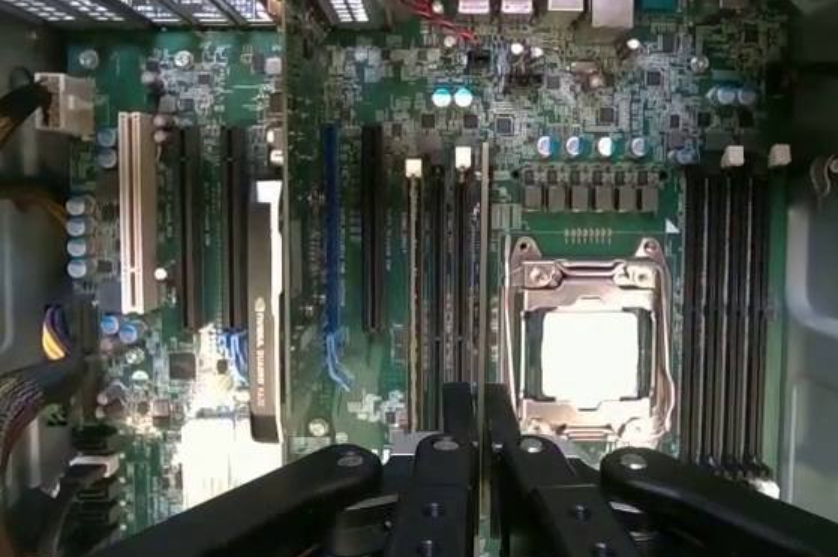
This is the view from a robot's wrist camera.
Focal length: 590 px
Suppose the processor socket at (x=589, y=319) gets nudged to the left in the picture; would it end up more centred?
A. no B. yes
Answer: B
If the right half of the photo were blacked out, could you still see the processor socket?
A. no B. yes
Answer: A
